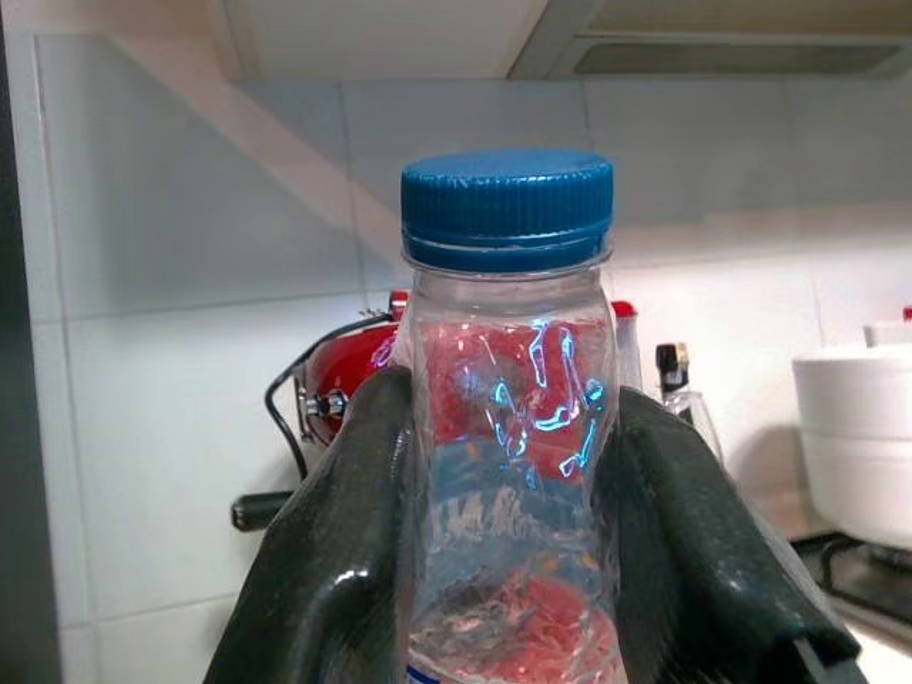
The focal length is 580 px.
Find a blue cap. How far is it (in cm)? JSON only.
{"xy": [508, 207], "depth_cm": 6.7}
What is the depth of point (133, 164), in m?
0.53
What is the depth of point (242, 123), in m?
0.56
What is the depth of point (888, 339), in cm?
54.0
